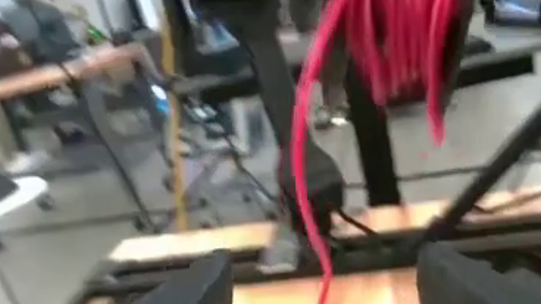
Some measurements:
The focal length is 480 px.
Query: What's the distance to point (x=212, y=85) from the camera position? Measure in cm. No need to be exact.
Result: 104
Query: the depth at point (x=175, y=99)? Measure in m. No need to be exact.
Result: 1.11
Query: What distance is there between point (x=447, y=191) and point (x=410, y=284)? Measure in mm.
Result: 2056
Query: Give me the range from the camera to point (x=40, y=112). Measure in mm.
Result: 3814
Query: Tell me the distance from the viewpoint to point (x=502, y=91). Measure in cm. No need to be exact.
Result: 384
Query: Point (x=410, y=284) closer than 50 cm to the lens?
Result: No
